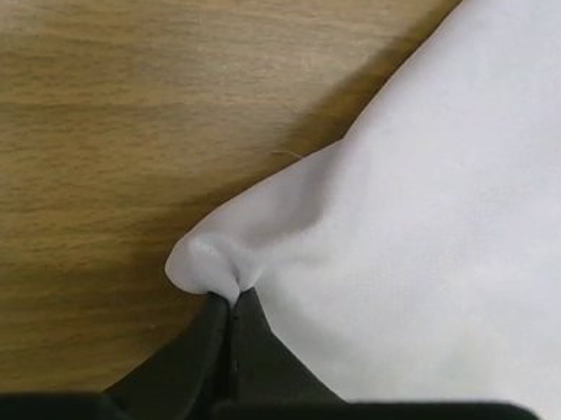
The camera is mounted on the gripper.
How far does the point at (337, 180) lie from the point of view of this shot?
15.9 cm.
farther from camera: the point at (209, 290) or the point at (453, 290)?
The point at (453, 290).
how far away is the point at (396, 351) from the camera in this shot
18.3 cm.
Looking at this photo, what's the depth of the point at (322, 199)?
15.9 cm.
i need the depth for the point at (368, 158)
16.4 cm.
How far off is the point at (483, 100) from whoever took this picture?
17.6 cm.
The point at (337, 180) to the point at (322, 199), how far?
0.7 cm.
